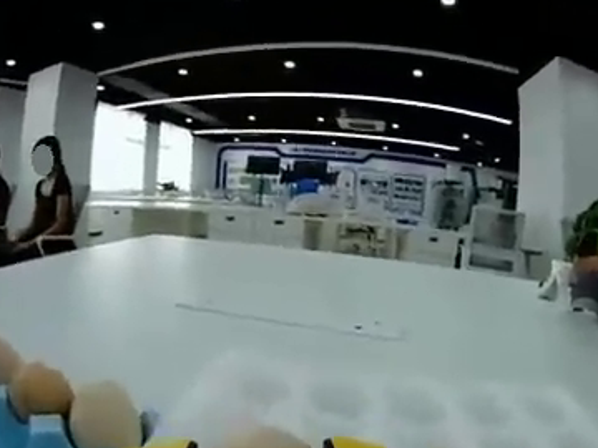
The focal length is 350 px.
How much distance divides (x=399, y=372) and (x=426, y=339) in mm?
109

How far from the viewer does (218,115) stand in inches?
233.91

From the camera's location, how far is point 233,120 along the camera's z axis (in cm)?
590.8

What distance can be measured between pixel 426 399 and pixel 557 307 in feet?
2.105

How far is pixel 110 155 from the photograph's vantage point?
210.02 inches

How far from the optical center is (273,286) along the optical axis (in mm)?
596

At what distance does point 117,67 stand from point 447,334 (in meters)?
5.330

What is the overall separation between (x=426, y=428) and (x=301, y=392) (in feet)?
0.280

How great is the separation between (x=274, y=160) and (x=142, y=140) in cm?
248.0

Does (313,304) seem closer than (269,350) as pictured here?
No

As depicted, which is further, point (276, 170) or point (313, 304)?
point (276, 170)

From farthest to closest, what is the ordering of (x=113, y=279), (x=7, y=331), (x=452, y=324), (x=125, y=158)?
1. (x=125, y=158)
2. (x=113, y=279)
3. (x=452, y=324)
4. (x=7, y=331)

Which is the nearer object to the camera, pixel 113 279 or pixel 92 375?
pixel 92 375

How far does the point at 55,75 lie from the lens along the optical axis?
346.6cm

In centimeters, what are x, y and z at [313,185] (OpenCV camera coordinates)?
(16.3, -44.4, 398.0)

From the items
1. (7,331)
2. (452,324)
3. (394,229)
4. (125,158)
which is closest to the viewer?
(7,331)

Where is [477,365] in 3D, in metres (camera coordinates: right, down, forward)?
(0.205, 0.149, 0.334)

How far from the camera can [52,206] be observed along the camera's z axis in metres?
1.876

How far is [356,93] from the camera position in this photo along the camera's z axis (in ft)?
17.588

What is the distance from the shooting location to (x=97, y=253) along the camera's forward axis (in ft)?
2.485

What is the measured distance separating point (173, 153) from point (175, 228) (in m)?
3.290

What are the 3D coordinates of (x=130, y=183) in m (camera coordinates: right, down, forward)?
(-2.964, -0.806, 5.745)

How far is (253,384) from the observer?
0.214m
